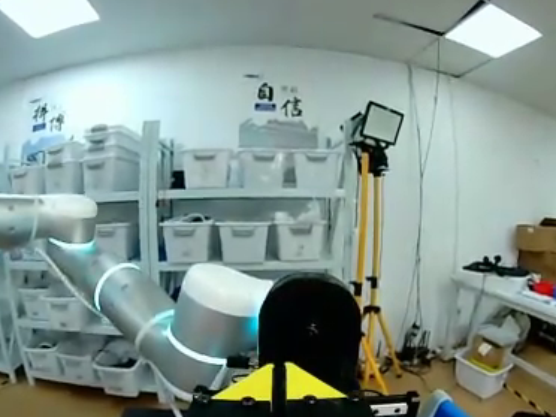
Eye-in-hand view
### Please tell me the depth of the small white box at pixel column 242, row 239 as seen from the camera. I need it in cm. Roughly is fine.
About 171 cm.

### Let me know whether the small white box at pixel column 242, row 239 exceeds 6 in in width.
Yes.

